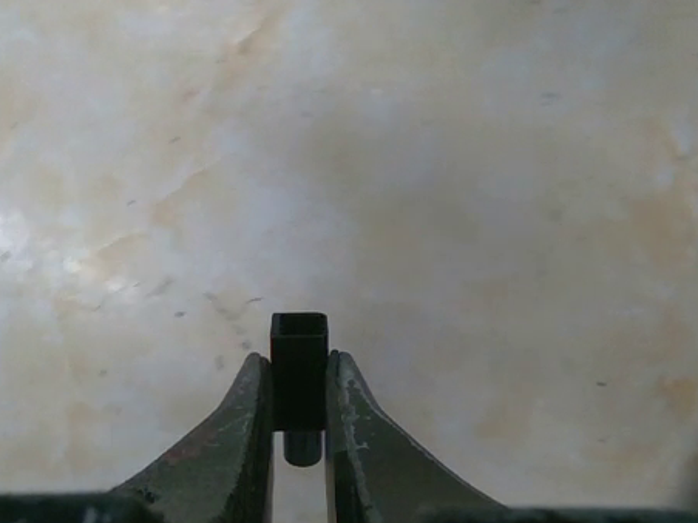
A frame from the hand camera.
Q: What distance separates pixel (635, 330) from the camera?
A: 17.7 cm
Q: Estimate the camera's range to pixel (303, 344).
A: 14.0 cm
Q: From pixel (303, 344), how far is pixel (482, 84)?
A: 7.5 cm
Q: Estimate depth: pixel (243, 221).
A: 16.0 cm
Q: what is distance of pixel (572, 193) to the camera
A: 16.8 cm
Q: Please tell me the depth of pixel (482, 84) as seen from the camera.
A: 16.0 cm
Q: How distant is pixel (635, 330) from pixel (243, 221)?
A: 10.6 cm
